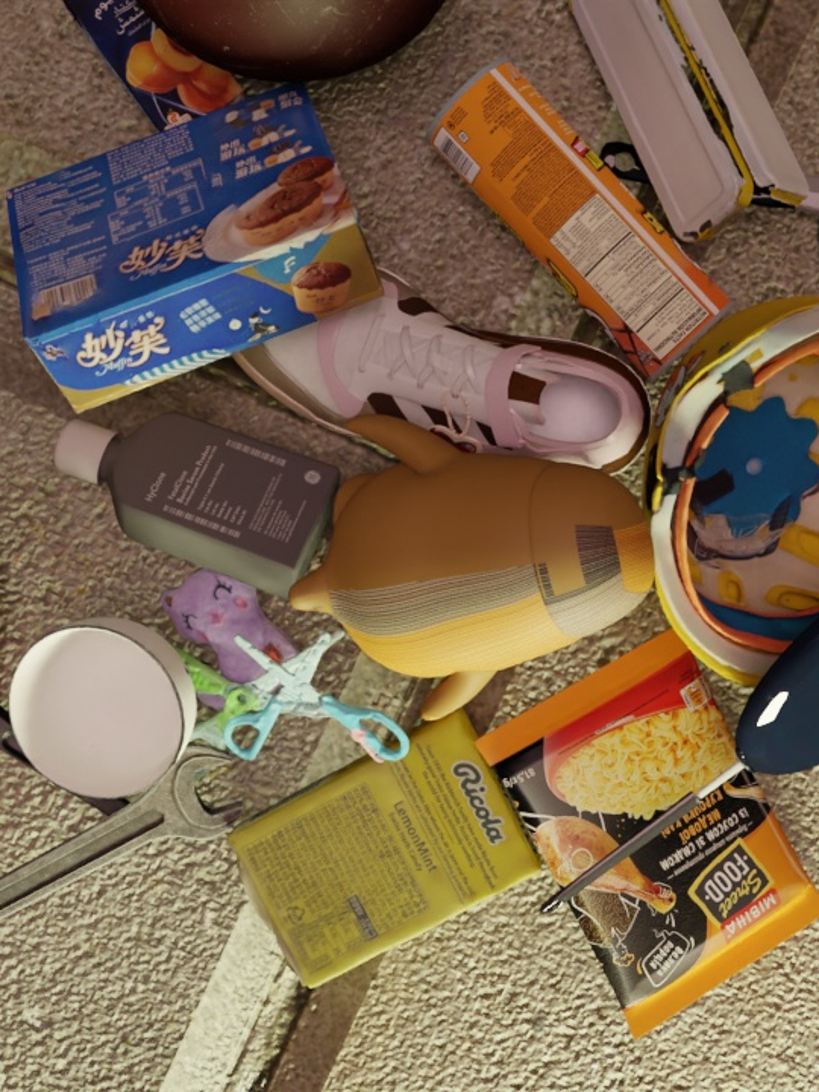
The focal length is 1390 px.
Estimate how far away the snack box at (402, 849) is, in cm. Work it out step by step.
Edges: (257, 909), (499, 784)
Actual size across the view ≈ 18.0 cm
Apparent size = √((499 − 257)² + (909 − 784)²) = 272 px
Distance from the camera = focal length × actual size ÷ apparent size = 1390 × 18.0 ÷ 272 = 92.0 cm
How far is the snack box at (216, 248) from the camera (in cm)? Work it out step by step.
Edges: (20, 315), (347, 188)
Actual size across the view ≈ 21.7 cm
Apparent size = √((347 − 20)² + (315 − 188)²) = 351 px
Distance from the camera = focal length × actual size ÷ apparent size = 1390 × 21.7 ÷ 351 = 85.9 cm
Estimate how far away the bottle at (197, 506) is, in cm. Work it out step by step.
Edges: (58, 441), (326, 539)
Actual size across the view ≈ 18.4 cm
Apparent size = √((326 − 58)² + (539 − 441)²) = 285 px
Distance from the camera = focal length × actual size ÷ apparent size = 1390 × 18.4 ÷ 285 = 89.7 cm
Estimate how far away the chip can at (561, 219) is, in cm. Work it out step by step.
Edges: (459, 88), (690, 342)
Actual size across the view ≈ 22.3 cm
Apparent size = √((690 − 459)² + (342 − 88)²) = 343 px
Distance from the camera = focal length × actual size ÷ apparent size = 1390 × 22.3 ÷ 343 = 90.4 cm
